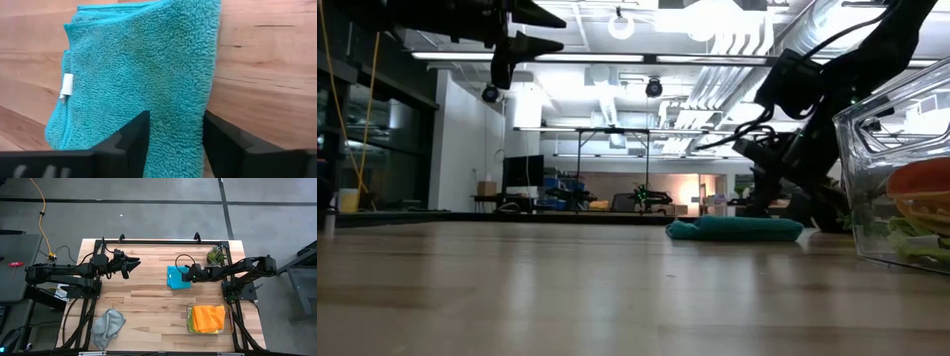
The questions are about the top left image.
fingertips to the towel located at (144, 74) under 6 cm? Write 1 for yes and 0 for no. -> 1
